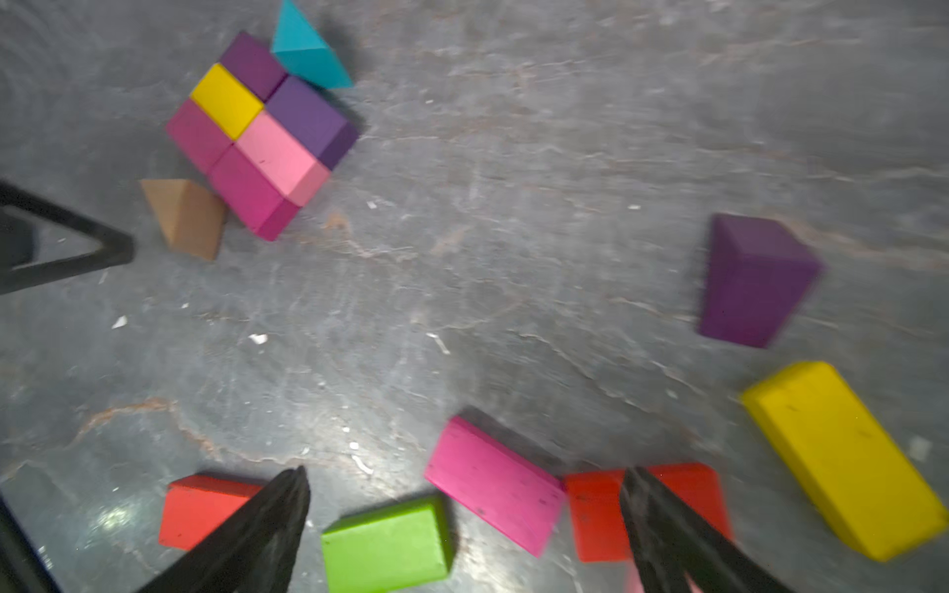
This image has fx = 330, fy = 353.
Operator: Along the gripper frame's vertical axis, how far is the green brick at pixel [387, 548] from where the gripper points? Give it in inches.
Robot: The up/down offset of the green brick at pixel [387, 548] from the tool axis, in gripper coordinates, is 3.2 in down.
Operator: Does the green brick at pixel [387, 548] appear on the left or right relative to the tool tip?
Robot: Confirmed: left.
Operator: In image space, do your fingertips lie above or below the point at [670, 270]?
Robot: The fingertips appear below the point at [670, 270] in the image.
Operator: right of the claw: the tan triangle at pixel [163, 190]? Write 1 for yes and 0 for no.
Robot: 0
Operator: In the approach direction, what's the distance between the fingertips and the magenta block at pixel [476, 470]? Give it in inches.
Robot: It's 1.6 in.
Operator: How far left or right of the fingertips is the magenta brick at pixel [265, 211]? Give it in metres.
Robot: 0.125 m to the left or so.
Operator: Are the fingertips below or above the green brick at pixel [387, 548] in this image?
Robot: In the image, the fingertips are above the green brick at pixel [387, 548].
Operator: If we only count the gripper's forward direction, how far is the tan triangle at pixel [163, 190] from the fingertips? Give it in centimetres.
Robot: That'd be 14.9 cm.
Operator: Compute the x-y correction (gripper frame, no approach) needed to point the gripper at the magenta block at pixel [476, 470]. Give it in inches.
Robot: Go 0.2 in to the right and 1.9 in down.
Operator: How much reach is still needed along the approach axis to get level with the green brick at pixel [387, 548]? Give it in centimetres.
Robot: Roughly 2.7 cm.
